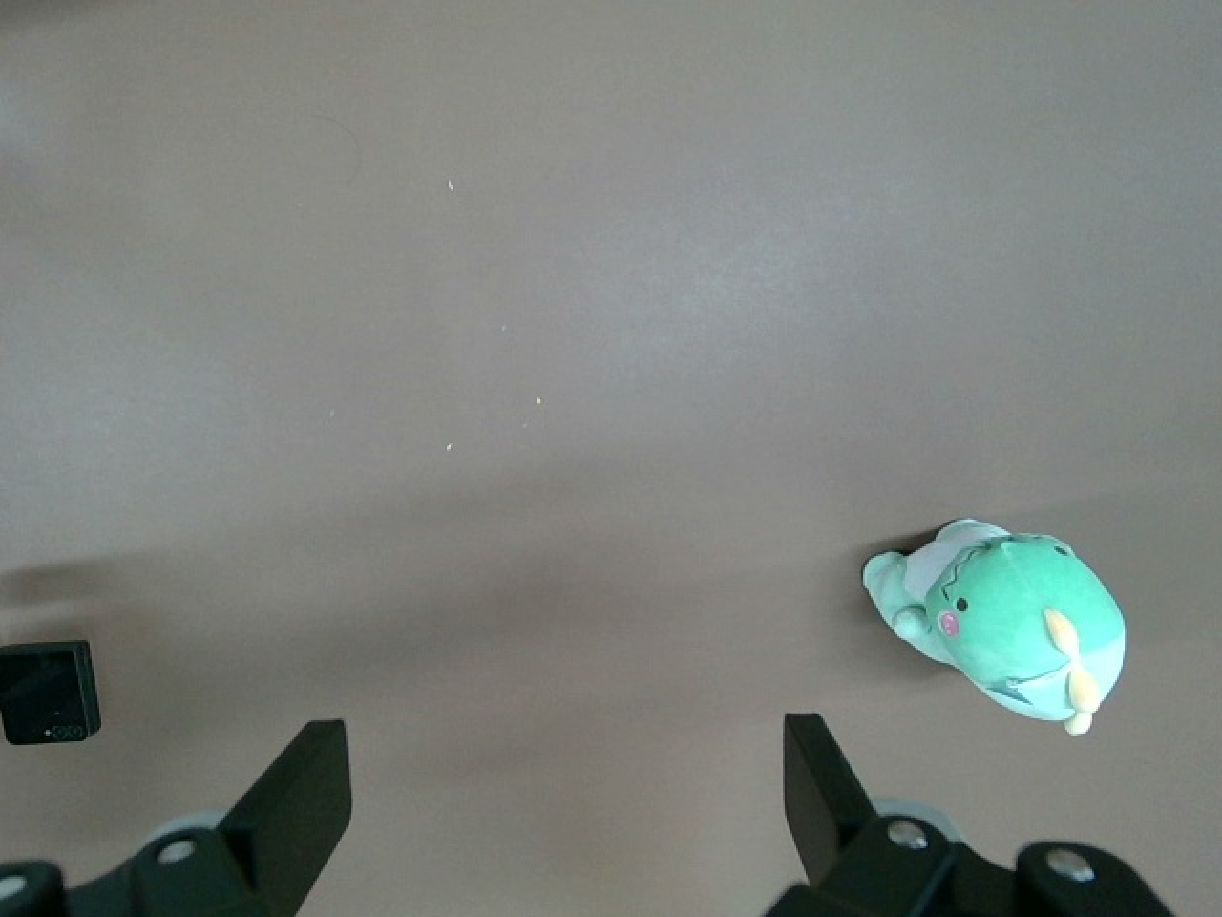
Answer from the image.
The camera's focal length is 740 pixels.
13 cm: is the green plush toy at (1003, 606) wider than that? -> no
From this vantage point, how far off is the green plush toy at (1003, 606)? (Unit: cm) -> Its depth is about 42.6 cm.
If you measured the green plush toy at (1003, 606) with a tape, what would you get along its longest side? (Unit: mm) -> Around 151 mm long.
